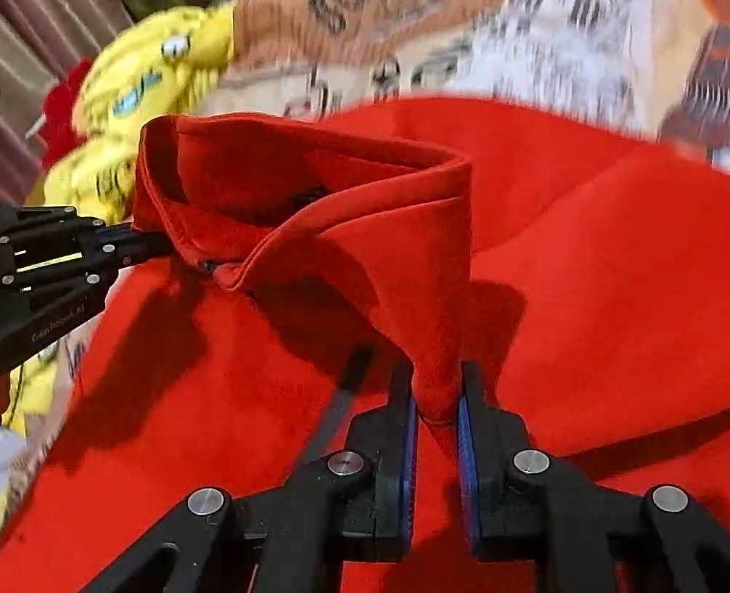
Of the point at (x=611, y=61) and the point at (x=289, y=103), nearest the camera position is the point at (x=611, y=61).
Of the point at (x=72, y=340) and the point at (x=136, y=44), the one in front from the camera's view is the point at (x=72, y=340).
In this image, the depth of the point at (x=261, y=460) is roughly 18.6 cm.
The point at (x=43, y=226) is at a depth of 21.4 cm.
The distance from the camera to the point at (x=60, y=101) is 58.7 cm.
From the point at (x=289, y=103) to the point at (x=136, y=44) it is 28.5 cm.
